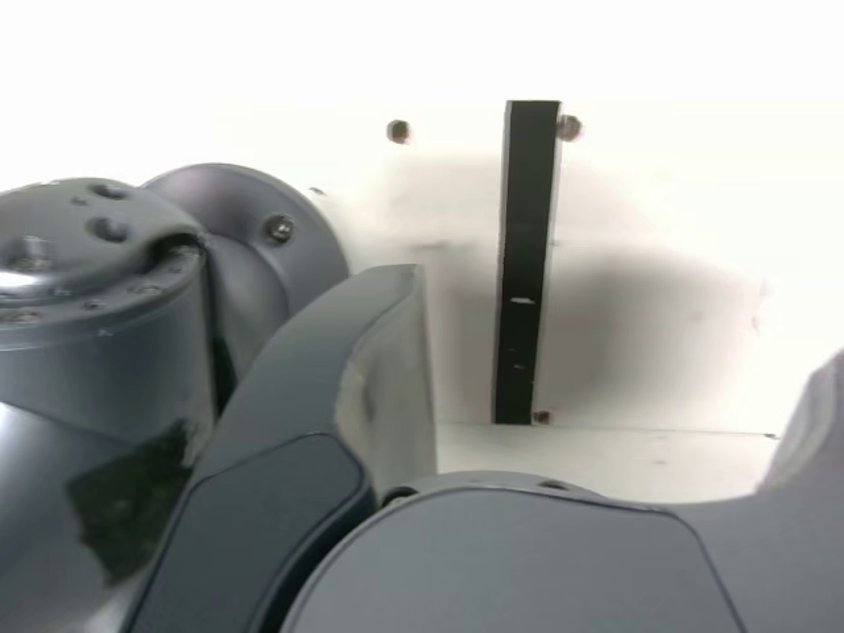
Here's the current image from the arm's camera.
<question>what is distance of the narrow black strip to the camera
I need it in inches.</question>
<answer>roughly 8.6in</answer>
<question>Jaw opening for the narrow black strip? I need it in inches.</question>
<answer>roughly 0.8in</answer>
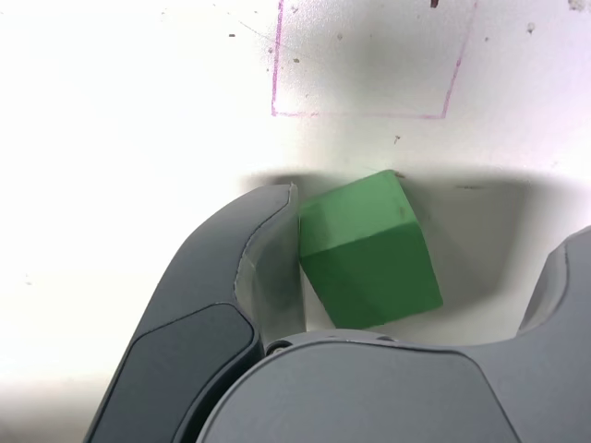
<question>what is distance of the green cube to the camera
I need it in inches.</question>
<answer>roughly 4.7in</answer>
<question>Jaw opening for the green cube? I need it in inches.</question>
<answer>roughly 1.6in</answer>
